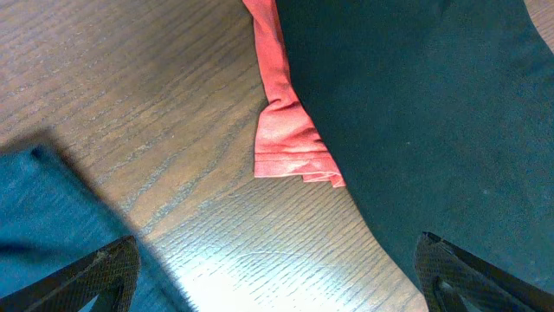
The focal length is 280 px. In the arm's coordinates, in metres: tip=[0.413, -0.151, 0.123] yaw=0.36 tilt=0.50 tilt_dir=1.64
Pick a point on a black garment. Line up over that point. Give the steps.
Black garment: at (421, 74)
Where the gripper would land: (250, 206)
Error right in the image ≈ 0.145 m
Error up in the image ≈ 0.112 m
Image right, in the arm's axes = (cos(yaw), sin(yaw)) = (cos(0.36), sin(0.36)) = (0.936, 0.352)
Image up, in the arm's axes = (-sin(yaw), cos(yaw)) = (-0.352, 0.936)
Move = error right × image right + error up × image up = 0.145 × (0.936, 0.352) + 0.112 × (-0.352, 0.936) = (0.096, 0.156) m
New position = tip + move = (0.413, -0.151) + (0.096, 0.156) = (0.509, 0.005) m
Length of the move = √(0.096² + 0.156²) = 0.183 m
Lined up to begin with (within 0.02 m)? 0.183 ≥ 0.02, so no
